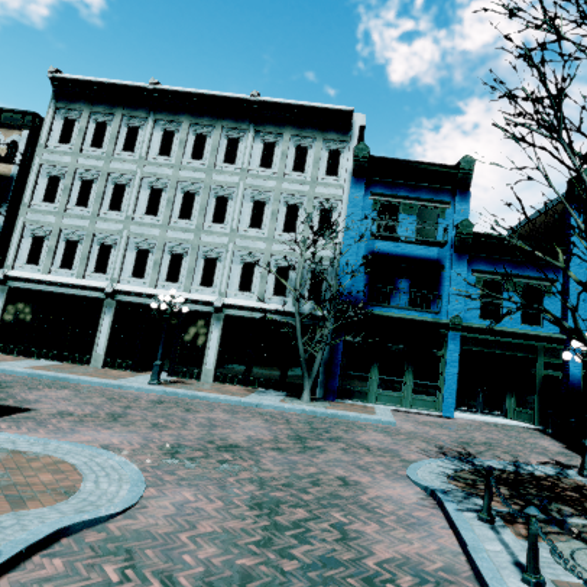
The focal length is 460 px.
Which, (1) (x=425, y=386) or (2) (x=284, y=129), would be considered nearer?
(1) (x=425, y=386)

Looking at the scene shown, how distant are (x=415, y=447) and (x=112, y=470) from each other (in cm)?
826

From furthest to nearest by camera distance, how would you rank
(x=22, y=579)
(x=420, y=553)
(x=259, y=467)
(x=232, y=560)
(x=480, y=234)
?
(x=480, y=234) → (x=259, y=467) → (x=420, y=553) → (x=232, y=560) → (x=22, y=579)

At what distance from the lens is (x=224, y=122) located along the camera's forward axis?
2245cm

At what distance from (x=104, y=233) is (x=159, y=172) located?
379cm

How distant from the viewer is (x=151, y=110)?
2296 cm

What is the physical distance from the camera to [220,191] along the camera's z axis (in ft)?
73.0

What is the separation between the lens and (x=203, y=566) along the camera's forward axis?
6024 mm

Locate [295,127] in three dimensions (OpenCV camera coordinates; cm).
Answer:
(17, -817, 2205)

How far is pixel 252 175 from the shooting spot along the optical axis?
22.0 meters

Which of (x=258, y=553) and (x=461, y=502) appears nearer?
(x=258, y=553)

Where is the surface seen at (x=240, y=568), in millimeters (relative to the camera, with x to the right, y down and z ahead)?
(-576, 3239, 6026)

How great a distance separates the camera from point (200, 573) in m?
5.86

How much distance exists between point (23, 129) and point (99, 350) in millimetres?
12282

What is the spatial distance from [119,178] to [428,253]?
15.2 metres

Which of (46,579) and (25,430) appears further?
(25,430)

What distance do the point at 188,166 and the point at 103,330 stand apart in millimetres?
8422

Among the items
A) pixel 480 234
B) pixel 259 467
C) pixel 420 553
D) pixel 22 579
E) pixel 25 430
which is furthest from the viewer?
pixel 480 234

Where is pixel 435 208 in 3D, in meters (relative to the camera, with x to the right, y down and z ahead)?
(6.69, -3.98, 20.65)

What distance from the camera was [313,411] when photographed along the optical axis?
17047 mm

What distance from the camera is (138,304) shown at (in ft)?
72.9

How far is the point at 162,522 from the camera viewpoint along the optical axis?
7.12 m

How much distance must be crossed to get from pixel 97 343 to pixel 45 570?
1760 centimetres
